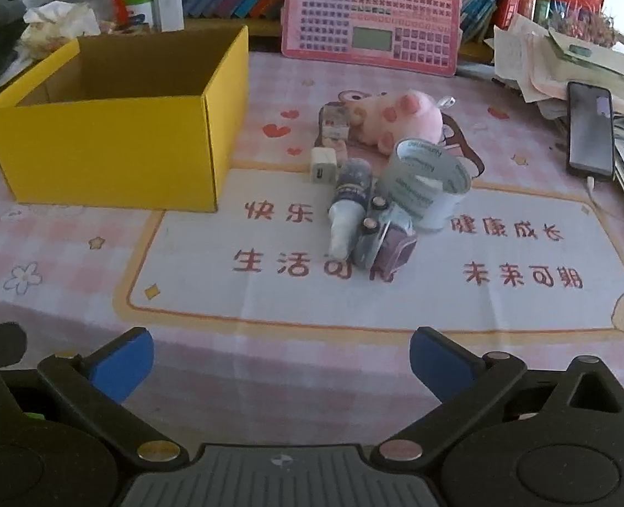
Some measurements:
The distance from the camera to the point at (152, 101) is 28.9 cm.
The point at (3, 228) lies at roughly 34.0 cm from the camera.
In this image, the depth of the point at (182, 375) is roughly 30.0 cm.
The distance between the lens and the point at (40, 237) is 33.7 cm.
The camera's distance to the point at (25, 172) comes out to 33.8 cm.
Along the camera's viewing axis, the point at (603, 346) is 29.6 cm out.
